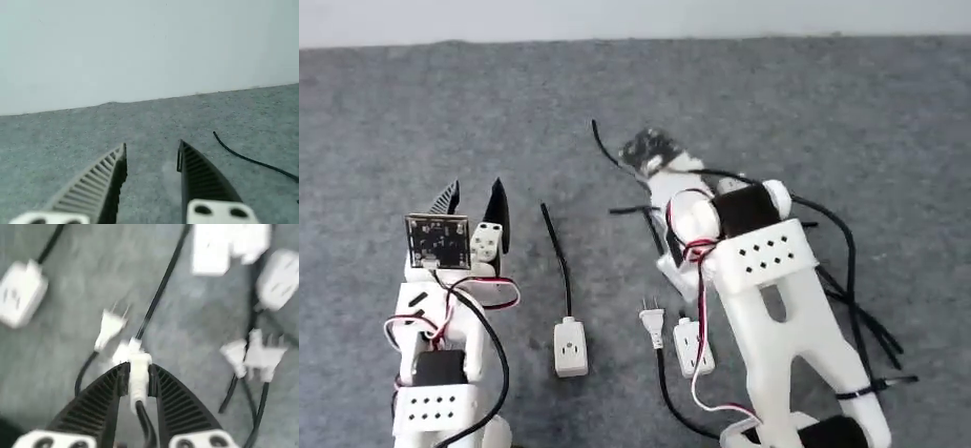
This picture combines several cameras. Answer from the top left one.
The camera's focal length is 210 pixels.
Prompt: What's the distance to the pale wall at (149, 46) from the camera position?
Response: 381 millimetres

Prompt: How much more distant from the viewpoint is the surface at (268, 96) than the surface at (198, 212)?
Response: 321 millimetres

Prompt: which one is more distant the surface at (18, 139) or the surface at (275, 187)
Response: the surface at (18, 139)

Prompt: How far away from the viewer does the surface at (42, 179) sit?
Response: 297 millimetres

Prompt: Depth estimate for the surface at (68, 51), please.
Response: 385 millimetres

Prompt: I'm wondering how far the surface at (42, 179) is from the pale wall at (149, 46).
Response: 274 millimetres

